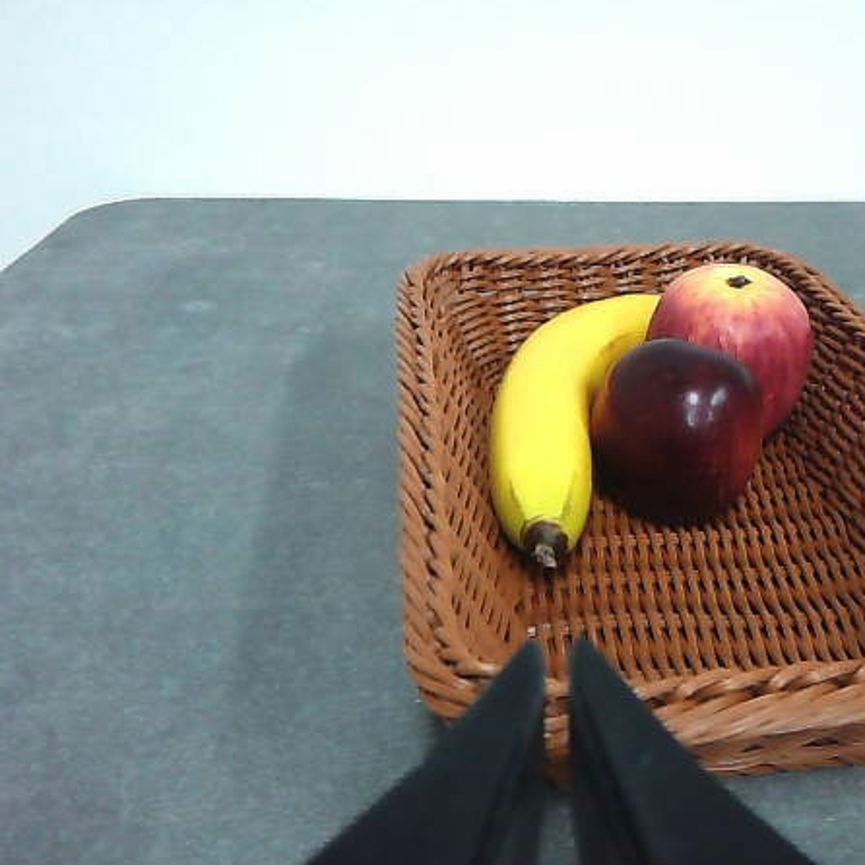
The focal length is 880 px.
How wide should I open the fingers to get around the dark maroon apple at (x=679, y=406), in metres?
Side to side, the width of the dark maroon apple at (x=679, y=406) is about 0.061 metres.
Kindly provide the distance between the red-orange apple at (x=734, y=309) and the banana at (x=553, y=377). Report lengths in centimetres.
The straight-line distance between the red-orange apple at (x=734, y=309) and the banana at (x=553, y=377) is 7.5 centimetres.
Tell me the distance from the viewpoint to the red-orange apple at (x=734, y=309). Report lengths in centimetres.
The range from the camera to the red-orange apple at (x=734, y=309) is 34.4 centimetres.
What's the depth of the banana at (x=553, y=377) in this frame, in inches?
The distance between the lens and the banana at (x=553, y=377) is 13.4 inches.
